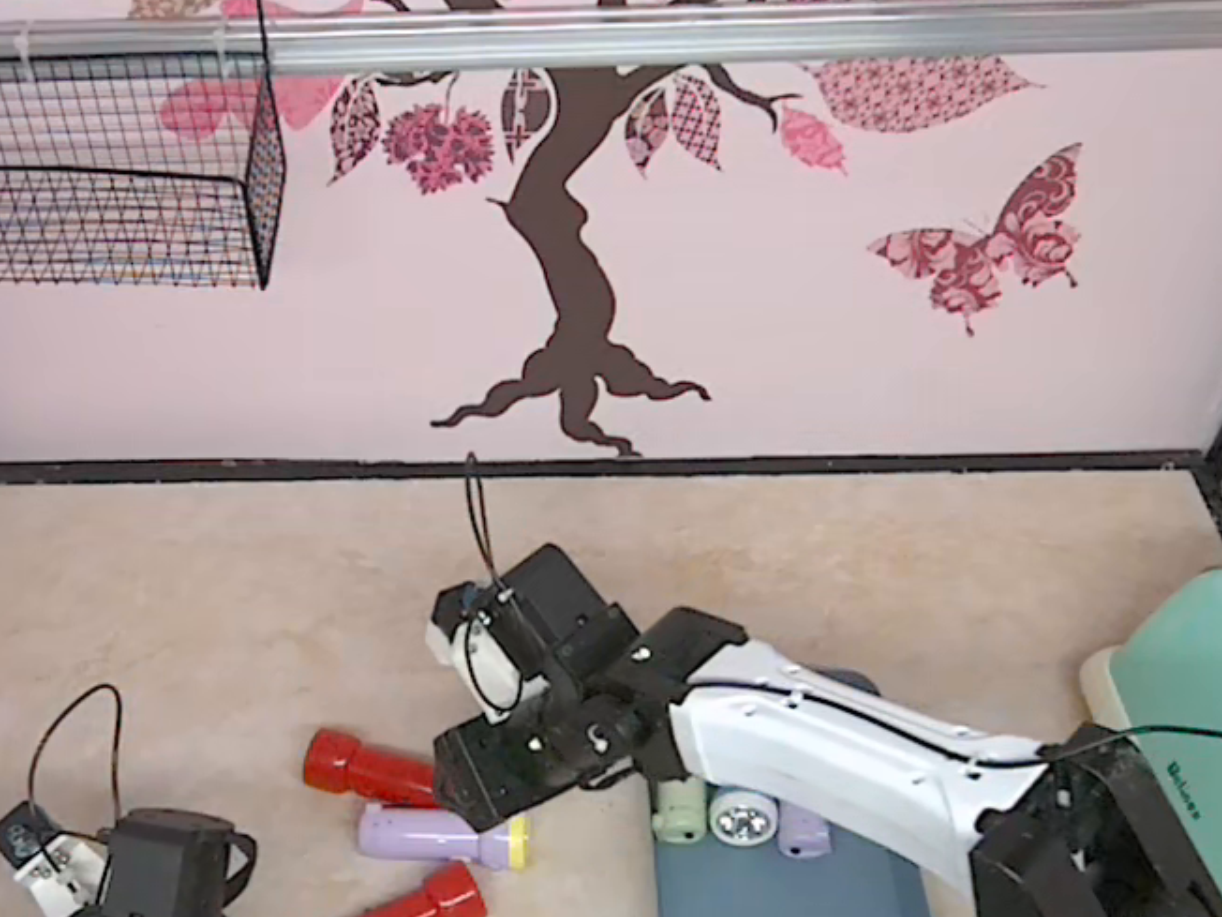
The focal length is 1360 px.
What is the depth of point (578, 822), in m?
0.996
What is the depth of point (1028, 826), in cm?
55.8
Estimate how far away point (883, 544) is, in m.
1.182
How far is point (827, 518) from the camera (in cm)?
120.9
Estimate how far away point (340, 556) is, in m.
1.176
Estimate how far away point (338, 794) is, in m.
1.008
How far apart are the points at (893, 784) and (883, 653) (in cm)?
54.4
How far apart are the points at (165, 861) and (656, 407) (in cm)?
69.0
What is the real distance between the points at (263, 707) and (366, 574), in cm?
15.5
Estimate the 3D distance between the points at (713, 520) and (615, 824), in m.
0.333
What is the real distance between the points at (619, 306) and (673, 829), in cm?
46.2
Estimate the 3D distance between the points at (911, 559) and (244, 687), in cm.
57.4
